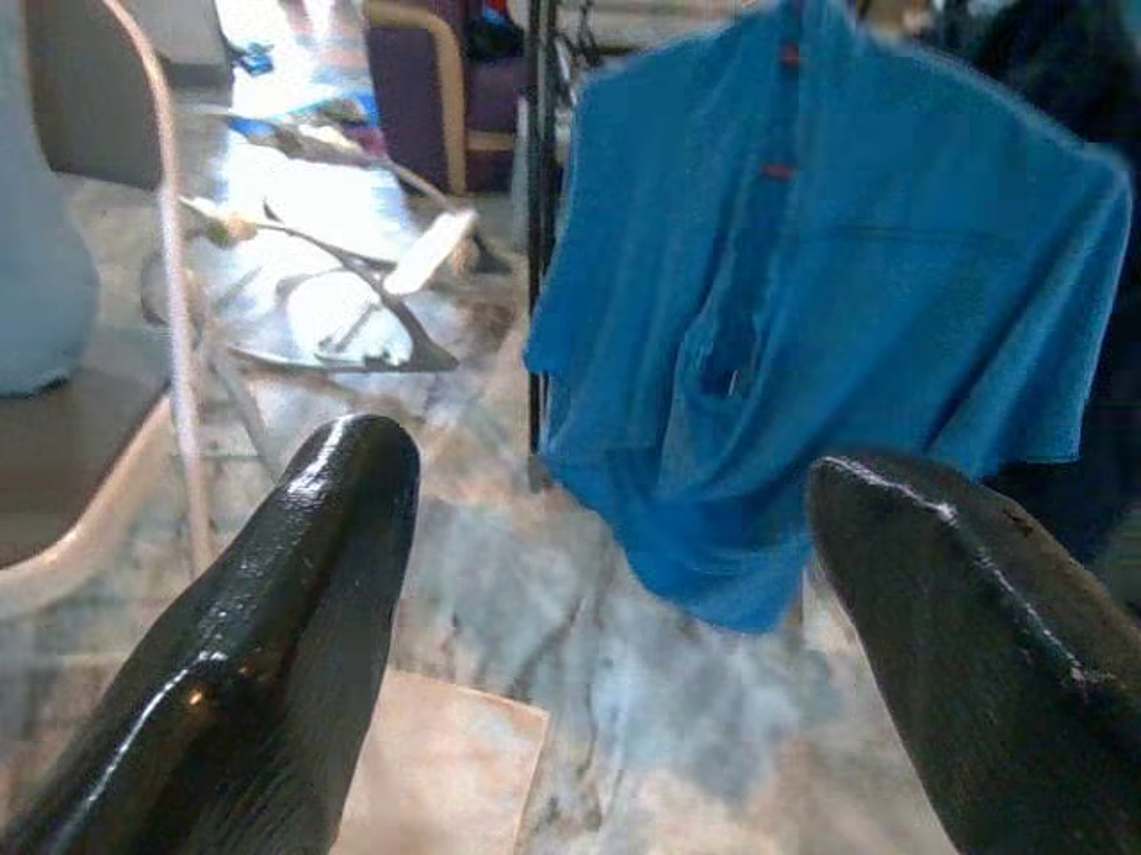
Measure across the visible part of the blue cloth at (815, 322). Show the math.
Physical size ≈ 40.0 cm
Endpoints: (554, 260), (1087, 388)
Size in the image = √((1087 - 554)² + (388 - 260)²) = 548 px
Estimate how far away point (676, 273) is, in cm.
55.7
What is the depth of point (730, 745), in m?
0.84
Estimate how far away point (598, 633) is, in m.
0.94
